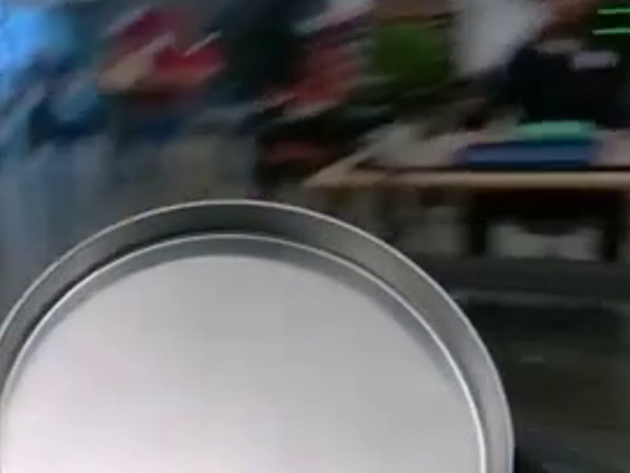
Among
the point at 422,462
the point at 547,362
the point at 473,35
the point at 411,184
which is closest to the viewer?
the point at 422,462

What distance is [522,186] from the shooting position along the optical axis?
2.394 meters

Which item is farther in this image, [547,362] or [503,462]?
[547,362]

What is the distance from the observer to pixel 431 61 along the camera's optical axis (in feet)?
13.770

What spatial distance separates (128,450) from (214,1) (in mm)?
4552

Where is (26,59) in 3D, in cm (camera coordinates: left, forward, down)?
(170.8, 437.1, -106.0)

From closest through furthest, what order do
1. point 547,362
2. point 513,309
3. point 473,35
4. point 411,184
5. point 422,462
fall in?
point 422,462 < point 411,184 < point 547,362 < point 513,309 < point 473,35

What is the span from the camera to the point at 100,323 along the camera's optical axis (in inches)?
3.93

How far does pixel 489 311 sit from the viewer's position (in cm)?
302.1

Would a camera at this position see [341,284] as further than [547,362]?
No

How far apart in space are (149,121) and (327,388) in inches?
176.79

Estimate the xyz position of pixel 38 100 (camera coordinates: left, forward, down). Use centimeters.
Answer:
(164.6, 438.4, -81.6)

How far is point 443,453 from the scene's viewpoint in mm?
96

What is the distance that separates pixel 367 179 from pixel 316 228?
2328mm

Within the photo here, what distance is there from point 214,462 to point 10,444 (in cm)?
2.5

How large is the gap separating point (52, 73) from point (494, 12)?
2440 mm

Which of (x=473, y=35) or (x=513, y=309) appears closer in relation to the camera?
(x=513, y=309)

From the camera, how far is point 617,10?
4.080 meters

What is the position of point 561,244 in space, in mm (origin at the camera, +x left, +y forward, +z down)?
(-798, 2718, 37)

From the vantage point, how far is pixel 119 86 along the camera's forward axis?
4433 millimetres

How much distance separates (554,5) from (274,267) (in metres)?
4.299

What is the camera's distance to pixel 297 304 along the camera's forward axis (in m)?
0.107

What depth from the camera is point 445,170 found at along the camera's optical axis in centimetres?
228.9
